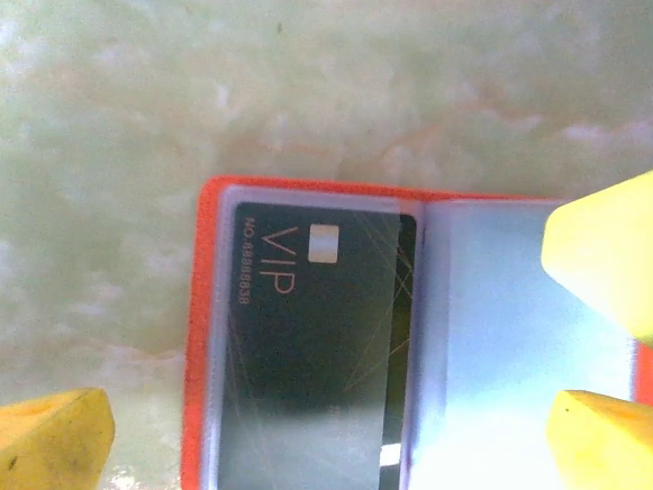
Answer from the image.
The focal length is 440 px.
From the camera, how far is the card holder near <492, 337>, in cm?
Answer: Relative to the camera, the card holder near <492, 337> sits at a depth of 13.2 cm.
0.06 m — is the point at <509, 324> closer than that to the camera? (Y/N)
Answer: N.
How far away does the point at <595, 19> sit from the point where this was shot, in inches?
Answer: Looking through the camera, the point at <595, 19> is about 6.1 in away.
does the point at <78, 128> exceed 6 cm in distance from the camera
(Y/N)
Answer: Y.
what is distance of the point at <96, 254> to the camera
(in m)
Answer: The distance from the camera to the point at <96, 254> is 0.133 m.
